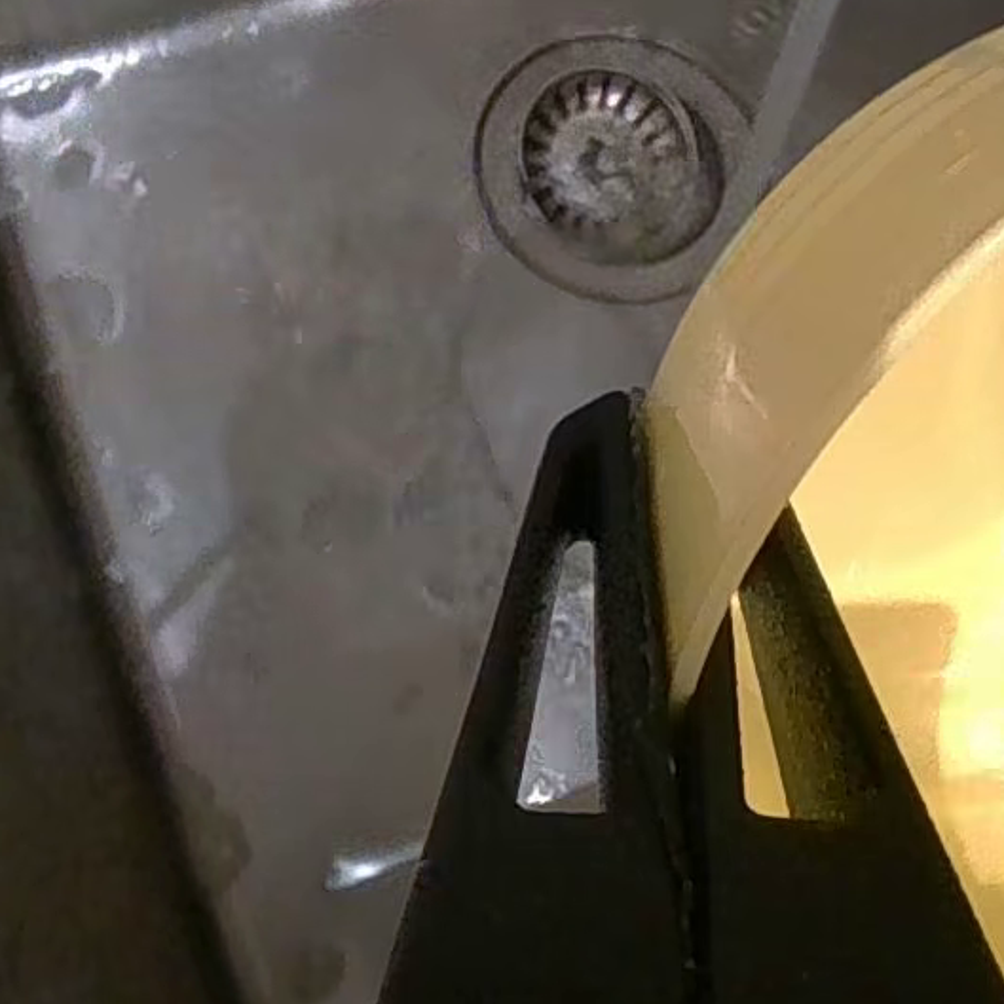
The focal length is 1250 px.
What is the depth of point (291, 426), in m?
0.457
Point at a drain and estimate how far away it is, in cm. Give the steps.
Position in the image: (612, 126)
Opposite edges: (477, 166), (731, 172)
Size in the image = sqrt((731 - 477)^2 + (172 - 166)^2) = 254 px
Actual size ≈ 10.2 cm
Depth = focal length * actual size / size in the image = 1250 * 10.2 / 254 = 50.2 cm
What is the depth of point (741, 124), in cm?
50.7
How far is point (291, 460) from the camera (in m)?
0.454
